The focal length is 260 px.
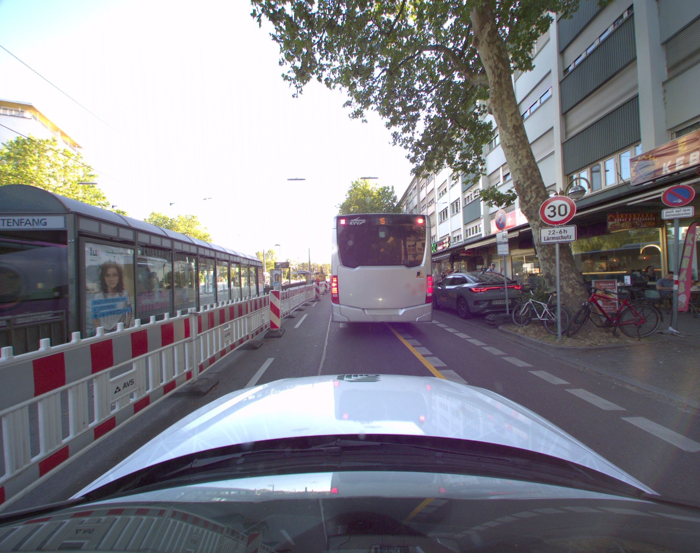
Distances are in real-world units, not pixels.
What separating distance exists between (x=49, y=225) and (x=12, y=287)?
2280 mm

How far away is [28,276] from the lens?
5.73m

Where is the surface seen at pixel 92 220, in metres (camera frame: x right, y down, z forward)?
(-4.86, -0.99, 4.85)

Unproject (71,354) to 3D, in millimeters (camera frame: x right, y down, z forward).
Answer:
(-4850, 1340, 4475)

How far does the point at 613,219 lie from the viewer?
332 inches

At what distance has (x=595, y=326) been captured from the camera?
5556 millimetres

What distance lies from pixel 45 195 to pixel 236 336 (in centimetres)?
401

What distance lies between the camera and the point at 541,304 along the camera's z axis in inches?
251

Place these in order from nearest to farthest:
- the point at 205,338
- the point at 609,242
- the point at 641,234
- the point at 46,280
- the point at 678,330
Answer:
the point at 205,338
the point at 678,330
the point at 46,280
the point at 641,234
the point at 609,242

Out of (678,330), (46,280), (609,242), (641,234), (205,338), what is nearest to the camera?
(205,338)

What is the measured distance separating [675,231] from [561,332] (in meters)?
7.13

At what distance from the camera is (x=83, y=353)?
4642mm

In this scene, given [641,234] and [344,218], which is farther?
[641,234]

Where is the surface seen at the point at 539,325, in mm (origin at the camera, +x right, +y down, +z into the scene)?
(4506, 1225, 6383)

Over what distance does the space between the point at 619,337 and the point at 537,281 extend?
1.88 m

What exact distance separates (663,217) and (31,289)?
57.3ft

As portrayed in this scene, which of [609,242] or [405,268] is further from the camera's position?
[609,242]

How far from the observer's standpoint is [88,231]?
15.8 ft

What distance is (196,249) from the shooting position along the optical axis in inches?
341

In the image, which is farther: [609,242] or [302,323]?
[609,242]

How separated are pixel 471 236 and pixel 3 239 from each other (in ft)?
76.3

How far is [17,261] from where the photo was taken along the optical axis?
217 inches

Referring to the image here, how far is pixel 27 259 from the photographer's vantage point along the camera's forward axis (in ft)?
18.8
